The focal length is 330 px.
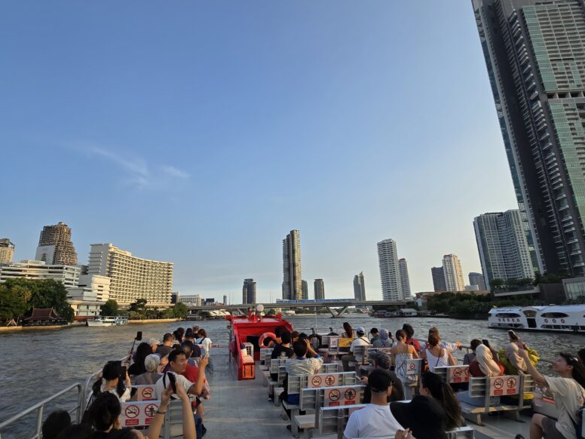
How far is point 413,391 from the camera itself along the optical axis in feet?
26.4

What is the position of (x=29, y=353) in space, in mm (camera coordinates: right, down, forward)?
(-24866, 12752, 29370)

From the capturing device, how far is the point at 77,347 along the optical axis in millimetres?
34747

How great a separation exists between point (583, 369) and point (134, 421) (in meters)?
6.17

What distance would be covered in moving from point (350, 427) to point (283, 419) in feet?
14.0

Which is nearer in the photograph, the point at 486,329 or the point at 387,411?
the point at 387,411

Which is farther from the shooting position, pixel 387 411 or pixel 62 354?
pixel 62 354

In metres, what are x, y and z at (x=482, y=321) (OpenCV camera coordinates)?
(41.02, 22.76, 75.15)

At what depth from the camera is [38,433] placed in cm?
468

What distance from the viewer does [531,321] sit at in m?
51.8

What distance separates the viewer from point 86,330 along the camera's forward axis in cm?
6846

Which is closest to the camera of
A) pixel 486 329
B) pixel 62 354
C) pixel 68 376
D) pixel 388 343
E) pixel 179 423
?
pixel 179 423

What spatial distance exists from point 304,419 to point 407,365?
304 cm

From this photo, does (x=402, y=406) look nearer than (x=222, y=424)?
Yes

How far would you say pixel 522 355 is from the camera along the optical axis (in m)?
6.38

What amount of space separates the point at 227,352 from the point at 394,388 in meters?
16.8

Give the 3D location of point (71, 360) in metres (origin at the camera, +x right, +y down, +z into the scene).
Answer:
(-17.66, 11.39, 25.03)

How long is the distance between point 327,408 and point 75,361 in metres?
28.2

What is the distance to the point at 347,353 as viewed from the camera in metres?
12.5

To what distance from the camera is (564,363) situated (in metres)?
4.51

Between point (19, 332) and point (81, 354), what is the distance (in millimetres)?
45566

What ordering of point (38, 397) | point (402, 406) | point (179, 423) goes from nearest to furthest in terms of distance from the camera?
point (402, 406)
point (179, 423)
point (38, 397)

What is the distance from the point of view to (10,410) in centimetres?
1225
